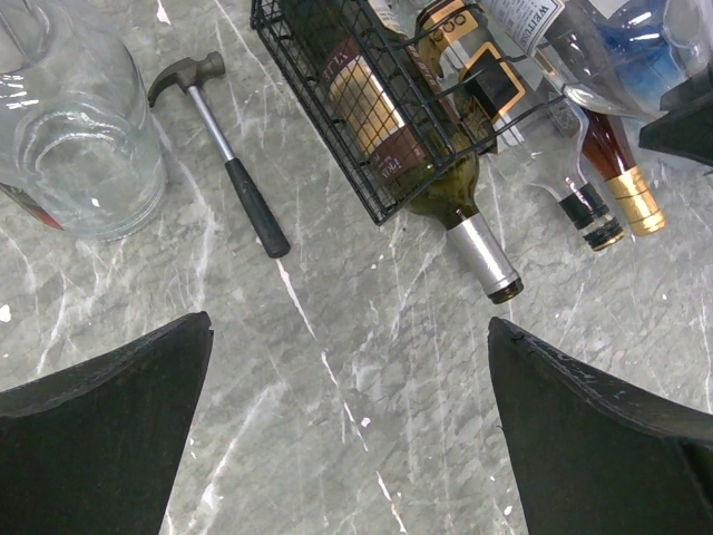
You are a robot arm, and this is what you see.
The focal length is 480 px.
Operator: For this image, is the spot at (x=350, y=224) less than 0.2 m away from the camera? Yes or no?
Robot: no
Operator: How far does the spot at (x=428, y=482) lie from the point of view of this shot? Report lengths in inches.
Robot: 14.7
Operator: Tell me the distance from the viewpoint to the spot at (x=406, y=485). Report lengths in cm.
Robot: 36.8
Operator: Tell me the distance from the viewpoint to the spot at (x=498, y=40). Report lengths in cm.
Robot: 37.6
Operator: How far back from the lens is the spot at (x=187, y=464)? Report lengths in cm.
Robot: 33.0
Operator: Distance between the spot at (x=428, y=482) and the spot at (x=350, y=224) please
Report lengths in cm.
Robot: 21.3
